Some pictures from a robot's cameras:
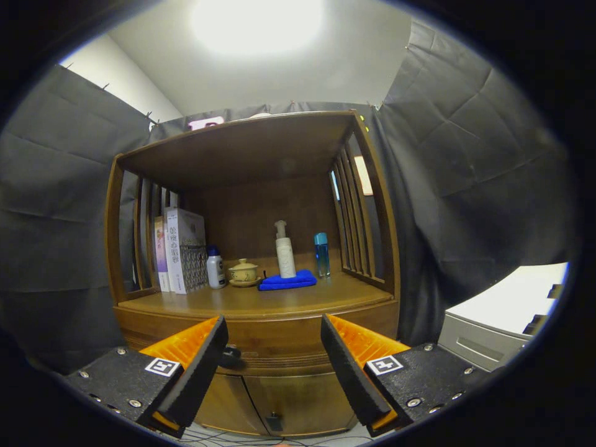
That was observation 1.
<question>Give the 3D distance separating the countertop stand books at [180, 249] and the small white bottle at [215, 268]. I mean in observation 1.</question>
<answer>4.5 inches</answer>
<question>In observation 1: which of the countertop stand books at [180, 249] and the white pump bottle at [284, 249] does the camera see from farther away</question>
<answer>the white pump bottle</answer>
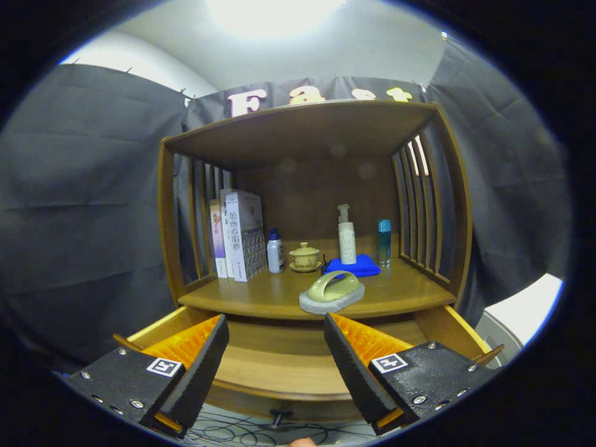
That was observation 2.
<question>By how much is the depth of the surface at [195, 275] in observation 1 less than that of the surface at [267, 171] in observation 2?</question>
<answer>6.6 inches</answer>
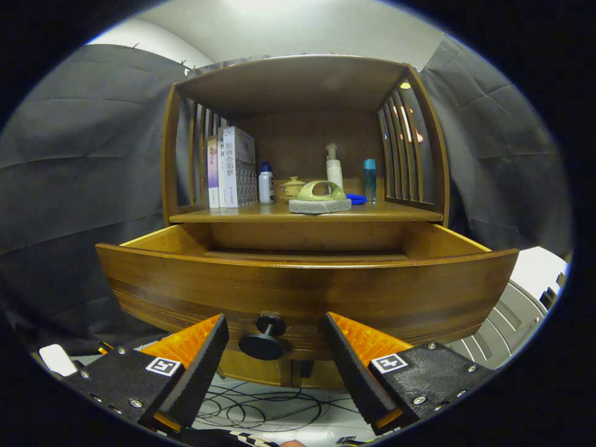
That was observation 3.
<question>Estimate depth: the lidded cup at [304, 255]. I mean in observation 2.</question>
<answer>20.6 inches</answer>
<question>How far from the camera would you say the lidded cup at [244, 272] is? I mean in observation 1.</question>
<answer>20.2 inches</answer>
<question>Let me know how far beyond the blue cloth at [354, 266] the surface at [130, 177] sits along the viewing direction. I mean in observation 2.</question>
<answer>8.5 inches</answer>
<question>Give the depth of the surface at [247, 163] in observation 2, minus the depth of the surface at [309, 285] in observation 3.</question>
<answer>17.6 inches</answer>
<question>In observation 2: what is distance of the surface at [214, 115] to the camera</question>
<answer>49.8 inches</answer>
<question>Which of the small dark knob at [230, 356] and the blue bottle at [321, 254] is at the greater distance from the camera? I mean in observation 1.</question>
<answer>the blue bottle</answer>
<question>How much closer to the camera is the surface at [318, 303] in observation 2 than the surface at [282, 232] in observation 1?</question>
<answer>12.2 inches</answer>
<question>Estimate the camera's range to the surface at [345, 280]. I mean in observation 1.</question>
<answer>19.3 inches</answer>
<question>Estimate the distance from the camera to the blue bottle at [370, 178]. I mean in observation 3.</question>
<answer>22.2 inches</answer>
